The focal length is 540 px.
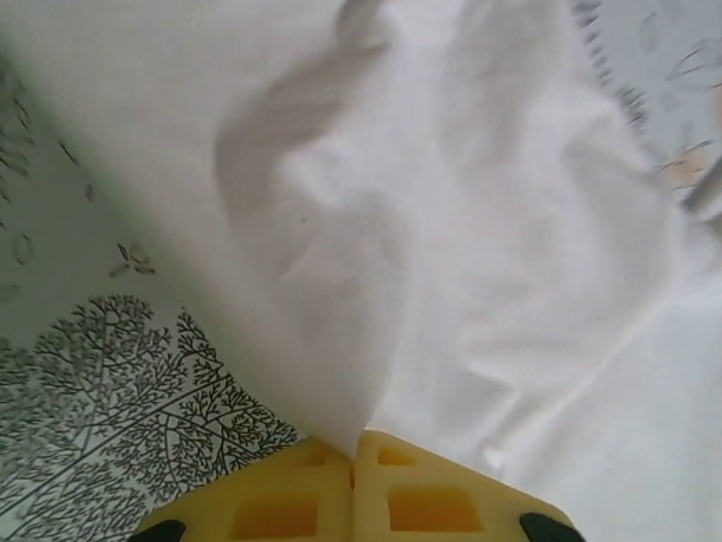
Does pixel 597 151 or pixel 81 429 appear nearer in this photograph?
pixel 81 429

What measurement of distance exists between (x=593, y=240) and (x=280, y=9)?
0.383 ft

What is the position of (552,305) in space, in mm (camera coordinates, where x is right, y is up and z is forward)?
(58, -10, 166)

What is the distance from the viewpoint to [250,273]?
0.455ft

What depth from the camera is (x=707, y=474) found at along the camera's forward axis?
7.20 inches

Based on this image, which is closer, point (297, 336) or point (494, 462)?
point (297, 336)

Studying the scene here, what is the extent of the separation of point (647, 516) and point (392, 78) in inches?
6.26

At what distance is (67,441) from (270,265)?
70 millimetres

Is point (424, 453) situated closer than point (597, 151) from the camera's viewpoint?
Yes

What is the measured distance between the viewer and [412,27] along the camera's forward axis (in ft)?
0.517

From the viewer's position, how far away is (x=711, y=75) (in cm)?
19.0

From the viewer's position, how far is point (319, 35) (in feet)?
0.497

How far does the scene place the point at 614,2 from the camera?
0.182m

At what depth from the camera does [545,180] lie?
0.167 meters

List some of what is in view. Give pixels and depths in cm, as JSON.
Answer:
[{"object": "white cloth", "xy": [351, 204], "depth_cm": 14.6}]

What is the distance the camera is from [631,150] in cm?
17.9

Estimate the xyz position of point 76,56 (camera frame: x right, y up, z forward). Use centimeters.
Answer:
(-7.3, 5.5, 13.4)

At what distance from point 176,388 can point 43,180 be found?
0.214ft
